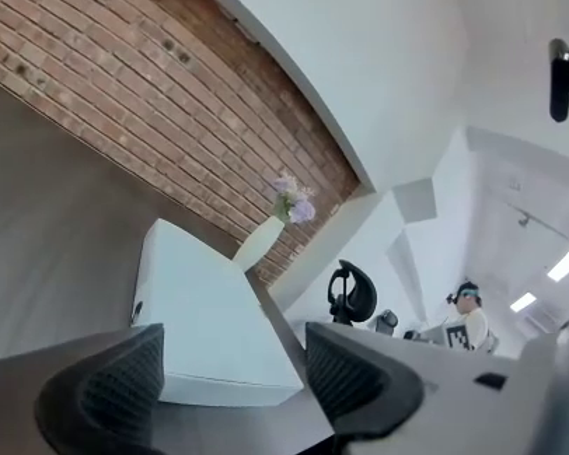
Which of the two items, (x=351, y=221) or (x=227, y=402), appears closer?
(x=227, y=402)

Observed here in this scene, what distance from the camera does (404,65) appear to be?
2.849 ft

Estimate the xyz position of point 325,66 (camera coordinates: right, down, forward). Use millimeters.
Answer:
(178, -596, 685)

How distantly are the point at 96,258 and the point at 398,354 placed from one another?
1.178ft

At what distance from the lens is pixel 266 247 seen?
650 millimetres

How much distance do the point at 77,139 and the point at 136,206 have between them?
36.9cm

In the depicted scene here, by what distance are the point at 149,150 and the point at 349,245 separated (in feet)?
3.394

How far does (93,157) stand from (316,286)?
1.145 meters

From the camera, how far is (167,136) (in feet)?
2.076

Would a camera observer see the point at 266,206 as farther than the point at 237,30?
Yes

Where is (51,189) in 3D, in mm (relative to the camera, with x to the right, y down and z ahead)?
(-414, -67, 236)

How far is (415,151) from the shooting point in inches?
42.66

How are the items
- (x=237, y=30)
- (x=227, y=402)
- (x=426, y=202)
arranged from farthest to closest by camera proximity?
1. (x=426, y=202)
2. (x=237, y=30)
3. (x=227, y=402)

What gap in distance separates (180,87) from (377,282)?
2166 mm

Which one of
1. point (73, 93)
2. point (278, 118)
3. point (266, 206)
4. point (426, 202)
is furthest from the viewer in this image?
point (426, 202)

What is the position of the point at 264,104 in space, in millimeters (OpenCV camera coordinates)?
(-66, -490, 766)

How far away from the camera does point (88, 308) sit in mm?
172

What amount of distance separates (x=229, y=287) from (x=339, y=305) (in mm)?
451

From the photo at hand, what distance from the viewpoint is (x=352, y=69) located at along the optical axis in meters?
0.744

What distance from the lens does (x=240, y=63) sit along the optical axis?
25.45 inches

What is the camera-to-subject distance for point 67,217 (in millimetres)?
235

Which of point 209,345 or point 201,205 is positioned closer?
point 209,345

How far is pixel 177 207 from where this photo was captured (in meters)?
0.714
